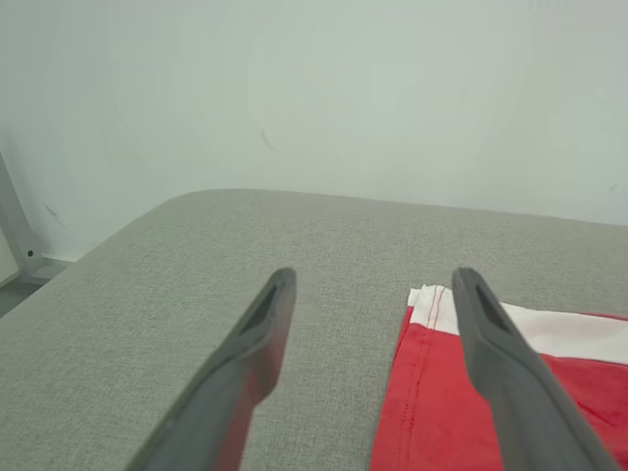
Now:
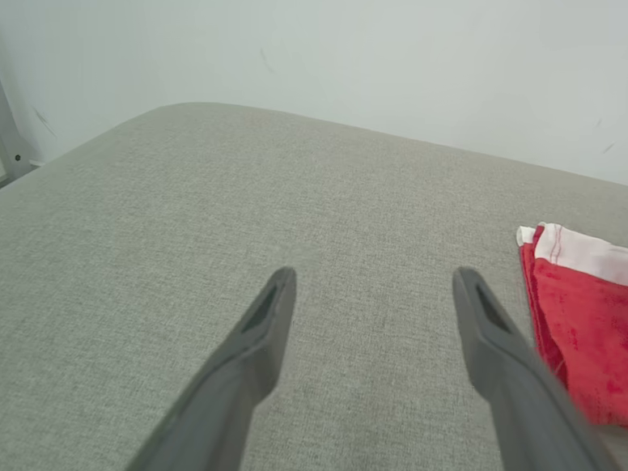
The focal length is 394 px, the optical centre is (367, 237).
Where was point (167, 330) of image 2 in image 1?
hidden
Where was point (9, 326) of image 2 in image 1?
[37, 469]
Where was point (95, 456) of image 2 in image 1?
out of view
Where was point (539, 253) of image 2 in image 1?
moved
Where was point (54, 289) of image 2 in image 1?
[80, 421]
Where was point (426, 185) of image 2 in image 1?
[441, 258]
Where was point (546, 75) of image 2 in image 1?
[540, 127]
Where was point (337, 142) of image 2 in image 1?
[347, 219]
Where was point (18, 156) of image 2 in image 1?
[30, 252]
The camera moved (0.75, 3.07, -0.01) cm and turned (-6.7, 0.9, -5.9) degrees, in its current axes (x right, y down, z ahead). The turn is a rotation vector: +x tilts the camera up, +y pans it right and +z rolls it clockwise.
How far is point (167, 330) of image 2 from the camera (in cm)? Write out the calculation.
In image 1: hidden, so can't triangulate
Depth by eye ≈ 20.8 cm
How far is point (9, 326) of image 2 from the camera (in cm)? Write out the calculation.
In image 1: (37, 469)
Lens distortion: too large to triangulate
Depth by eye ≈ 19.9 cm
